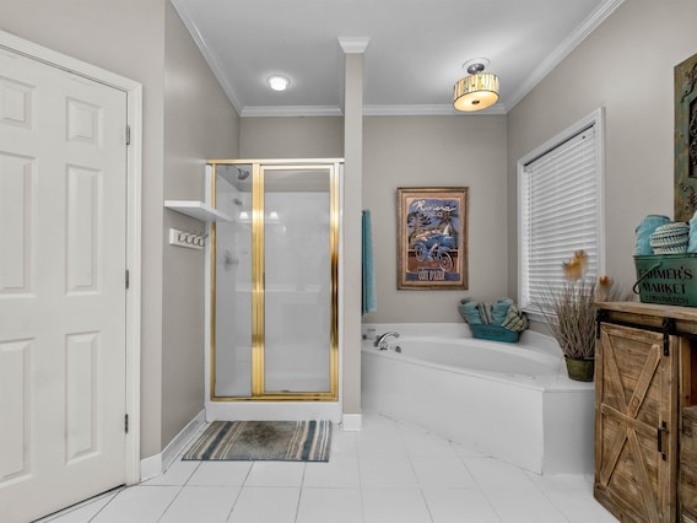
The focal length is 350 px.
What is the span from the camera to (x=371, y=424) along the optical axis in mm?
2507

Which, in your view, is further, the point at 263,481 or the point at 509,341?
the point at 509,341

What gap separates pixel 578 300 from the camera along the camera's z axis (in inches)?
81.8

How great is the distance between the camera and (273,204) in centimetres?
257

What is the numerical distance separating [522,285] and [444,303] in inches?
26.6

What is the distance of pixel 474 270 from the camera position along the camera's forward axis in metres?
3.37

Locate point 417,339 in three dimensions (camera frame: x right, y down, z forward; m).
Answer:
(0.63, 0.71, 3.24)

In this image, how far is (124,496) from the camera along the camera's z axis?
167 centimetres

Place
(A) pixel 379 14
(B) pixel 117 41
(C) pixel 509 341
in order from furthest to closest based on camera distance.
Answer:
(C) pixel 509 341
(A) pixel 379 14
(B) pixel 117 41

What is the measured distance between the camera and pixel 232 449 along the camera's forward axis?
2.11 metres

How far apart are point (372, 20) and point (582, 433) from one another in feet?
8.78

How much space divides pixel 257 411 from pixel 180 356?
30.1 inches

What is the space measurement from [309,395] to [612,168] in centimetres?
244

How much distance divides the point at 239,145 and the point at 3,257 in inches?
90.3

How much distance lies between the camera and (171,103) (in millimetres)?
1930

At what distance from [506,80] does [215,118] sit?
236cm

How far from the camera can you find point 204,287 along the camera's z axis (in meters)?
2.48

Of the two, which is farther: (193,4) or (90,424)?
(193,4)

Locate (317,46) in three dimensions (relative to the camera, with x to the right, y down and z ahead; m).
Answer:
(-0.22, -1.51, 2.45)

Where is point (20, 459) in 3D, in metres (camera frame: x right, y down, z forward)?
(-1.40, 0.85, 1.45)

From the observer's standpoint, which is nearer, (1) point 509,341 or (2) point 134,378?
(2) point 134,378

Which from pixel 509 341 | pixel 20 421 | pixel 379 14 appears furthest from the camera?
pixel 509 341

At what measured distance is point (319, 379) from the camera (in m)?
2.61
